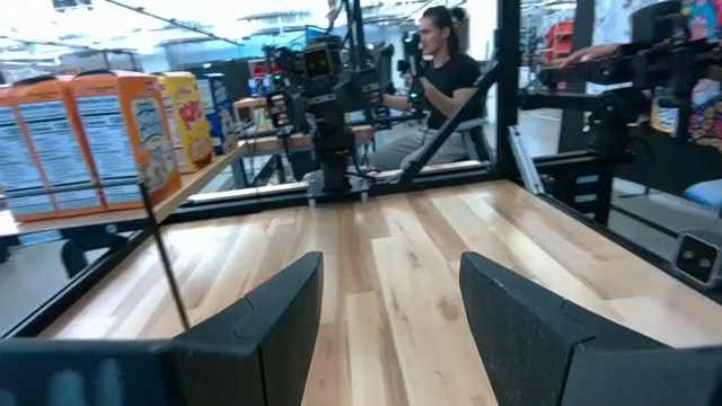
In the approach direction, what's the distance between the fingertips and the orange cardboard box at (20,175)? About 21.9 centimeters.
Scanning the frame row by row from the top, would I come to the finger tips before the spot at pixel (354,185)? No.
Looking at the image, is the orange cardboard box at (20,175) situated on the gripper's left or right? Left.
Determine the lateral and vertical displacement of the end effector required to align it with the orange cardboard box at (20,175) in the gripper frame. 32.1 centimeters to the left / 3.0 centimeters down.
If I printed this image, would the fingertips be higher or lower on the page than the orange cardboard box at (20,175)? Lower.
